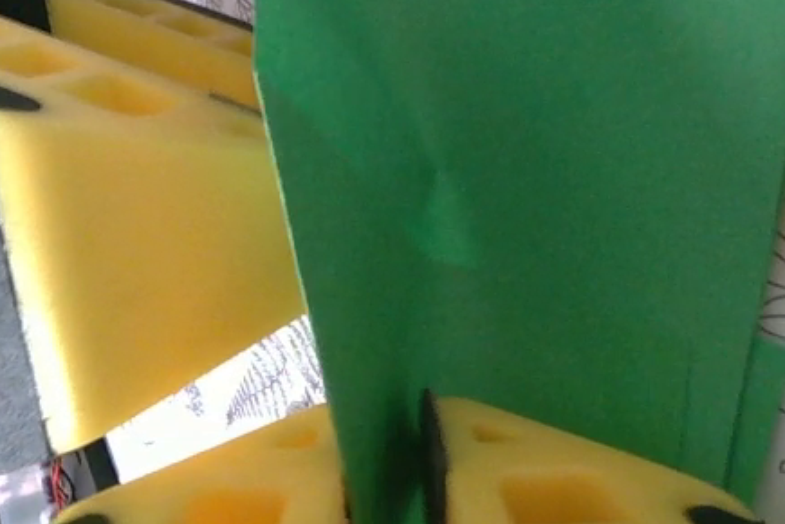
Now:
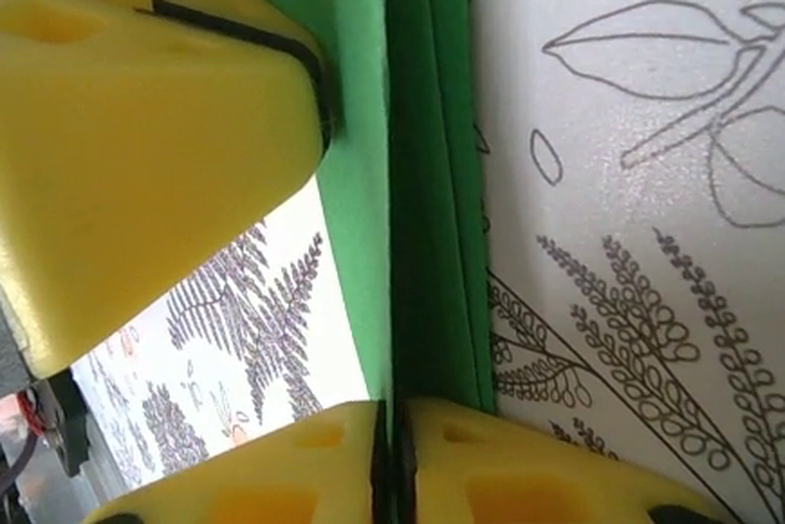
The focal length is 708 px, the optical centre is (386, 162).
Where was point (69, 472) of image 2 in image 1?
out of view
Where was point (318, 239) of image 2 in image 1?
hidden
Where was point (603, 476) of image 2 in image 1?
on the gripper
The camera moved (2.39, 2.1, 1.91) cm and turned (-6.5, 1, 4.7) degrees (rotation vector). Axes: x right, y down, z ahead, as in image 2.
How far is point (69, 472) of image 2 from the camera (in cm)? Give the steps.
Match in image 1: out of view, so can't triangulate
Depth ≈ 35.2 cm
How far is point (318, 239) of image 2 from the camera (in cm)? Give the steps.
Match in image 1: hidden, so can't triangulate
Depth ≈ 10.9 cm
